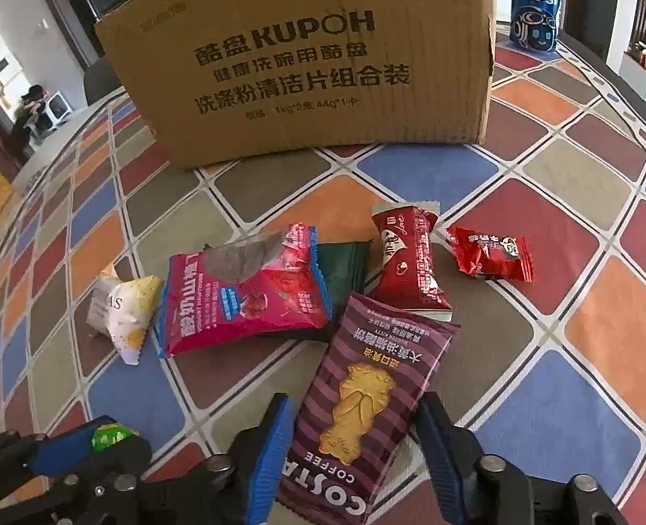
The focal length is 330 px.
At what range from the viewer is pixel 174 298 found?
14.0 cm

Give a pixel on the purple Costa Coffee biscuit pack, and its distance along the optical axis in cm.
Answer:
[369,406], 10.5 cm

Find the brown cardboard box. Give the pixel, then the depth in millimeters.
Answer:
(308, 57), 155 millimeters

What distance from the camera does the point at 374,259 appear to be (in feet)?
0.510

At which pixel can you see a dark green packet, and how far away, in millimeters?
(345, 268), 147 millimeters

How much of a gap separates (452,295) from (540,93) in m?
0.236

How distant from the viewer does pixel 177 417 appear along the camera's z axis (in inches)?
5.31

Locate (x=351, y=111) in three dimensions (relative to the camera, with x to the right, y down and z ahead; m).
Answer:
(0.015, -0.091, 0.183)

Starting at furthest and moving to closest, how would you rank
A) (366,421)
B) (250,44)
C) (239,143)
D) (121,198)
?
(121,198), (239,143), (250,44), (366,421)

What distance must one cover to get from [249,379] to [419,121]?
16.9 centimetres

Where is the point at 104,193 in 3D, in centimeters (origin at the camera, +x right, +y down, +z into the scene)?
(-23.0, -8.0, 28.6)

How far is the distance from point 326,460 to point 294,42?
194mm

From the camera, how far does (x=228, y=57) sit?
15.8 centimetres

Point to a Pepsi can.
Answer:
(535, 20)

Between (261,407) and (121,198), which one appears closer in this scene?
(261,407)

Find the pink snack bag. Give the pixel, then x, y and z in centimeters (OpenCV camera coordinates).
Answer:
[244,292], at (-3.3, 1.2, 13.3)

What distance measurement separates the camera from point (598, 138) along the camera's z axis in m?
0.178

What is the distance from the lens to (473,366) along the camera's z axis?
117 millimetres

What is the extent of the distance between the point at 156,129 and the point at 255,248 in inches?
5.69

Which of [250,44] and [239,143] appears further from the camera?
[239,143]

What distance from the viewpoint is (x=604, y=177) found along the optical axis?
15.5 centimetres

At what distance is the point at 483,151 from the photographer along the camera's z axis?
18.6 centimetres
